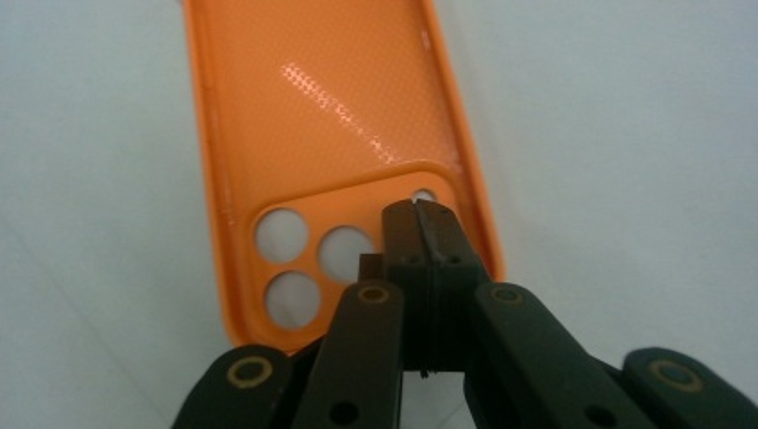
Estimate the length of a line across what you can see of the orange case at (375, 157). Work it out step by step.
True size ≈ 8.2 cm
Endpoints: (206, 180), (472, 145)
Size in the image = √((472 − 206)² + (180 − 145)²) = 268 px
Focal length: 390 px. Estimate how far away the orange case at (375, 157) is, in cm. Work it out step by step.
Distance from the camera = focal length × true size ÷ size in the image = 390 × 8.2 ÷ 268 = 11.9 cm
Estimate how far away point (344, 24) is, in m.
0.124
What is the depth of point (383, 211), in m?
0.112
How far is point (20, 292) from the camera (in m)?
0.122
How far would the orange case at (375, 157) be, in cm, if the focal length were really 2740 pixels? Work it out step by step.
Distance from the camera = focal length × true size ÷ size in the image = 2740 × 8.2 ÷ 268 = 83.8 cm
